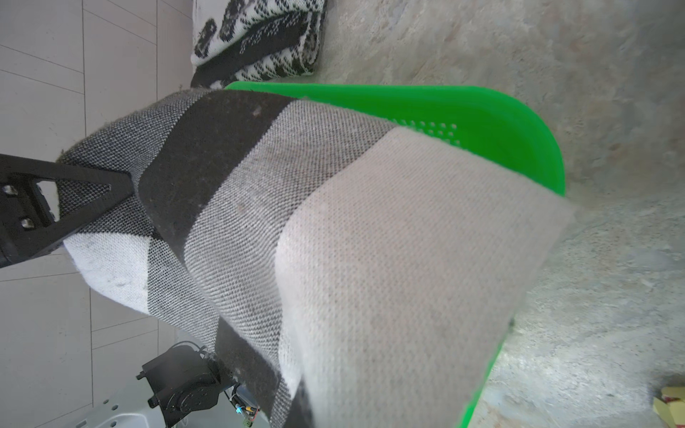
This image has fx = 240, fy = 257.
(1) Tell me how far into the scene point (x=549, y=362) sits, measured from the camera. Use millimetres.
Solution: ~205 mm
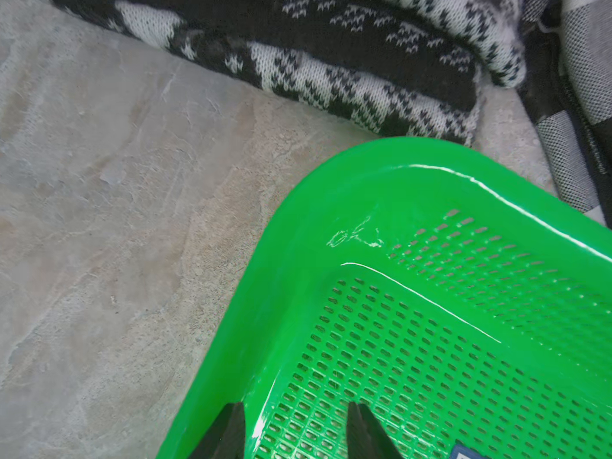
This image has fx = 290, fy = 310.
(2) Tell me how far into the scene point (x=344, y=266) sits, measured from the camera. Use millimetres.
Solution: ~188 mm
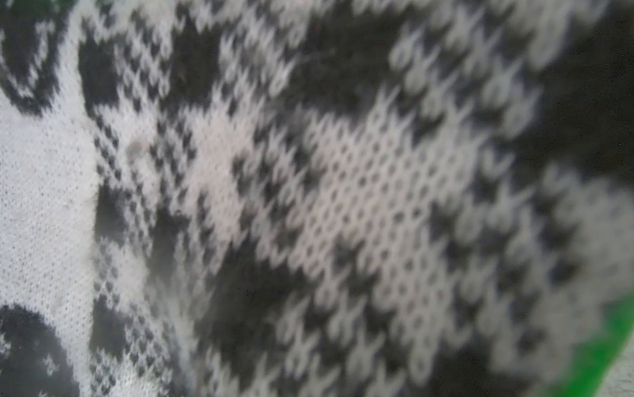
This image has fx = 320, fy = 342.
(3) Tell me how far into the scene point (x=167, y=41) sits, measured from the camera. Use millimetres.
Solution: ~79 mm
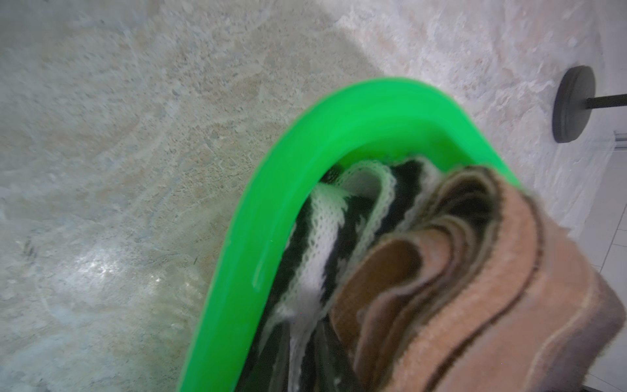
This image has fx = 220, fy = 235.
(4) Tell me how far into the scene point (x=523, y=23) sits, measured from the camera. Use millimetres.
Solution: ~265 mm
